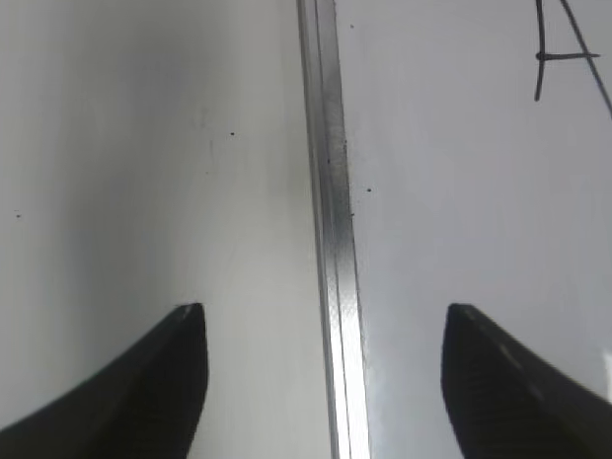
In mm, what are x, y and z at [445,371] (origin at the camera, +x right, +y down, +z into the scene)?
(33, 33, 117)

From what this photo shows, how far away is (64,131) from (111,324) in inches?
4.05

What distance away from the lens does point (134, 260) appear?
25.7 centimetres

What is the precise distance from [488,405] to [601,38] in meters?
0.259

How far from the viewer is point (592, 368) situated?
271 mm

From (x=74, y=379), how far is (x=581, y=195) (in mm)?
287

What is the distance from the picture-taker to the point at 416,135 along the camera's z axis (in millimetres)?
261

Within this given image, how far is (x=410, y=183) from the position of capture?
26.1 cm

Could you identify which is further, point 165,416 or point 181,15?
point 181,15

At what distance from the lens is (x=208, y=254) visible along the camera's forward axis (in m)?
0.260

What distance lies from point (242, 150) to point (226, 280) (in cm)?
7.0

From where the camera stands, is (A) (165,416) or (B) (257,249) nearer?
(A) (165,416)

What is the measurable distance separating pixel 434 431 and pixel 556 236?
12.4 centimetres

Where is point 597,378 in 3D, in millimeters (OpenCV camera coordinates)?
(160, 81, 271)

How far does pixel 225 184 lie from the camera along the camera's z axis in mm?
259

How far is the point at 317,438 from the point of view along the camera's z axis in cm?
26.7

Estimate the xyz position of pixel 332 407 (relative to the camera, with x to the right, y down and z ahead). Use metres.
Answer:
(0.014, 0.094, 0.264)

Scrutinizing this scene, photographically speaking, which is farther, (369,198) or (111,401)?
(369,198)

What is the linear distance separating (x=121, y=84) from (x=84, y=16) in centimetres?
4.1

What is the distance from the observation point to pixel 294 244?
0.263m

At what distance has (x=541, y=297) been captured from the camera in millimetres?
268
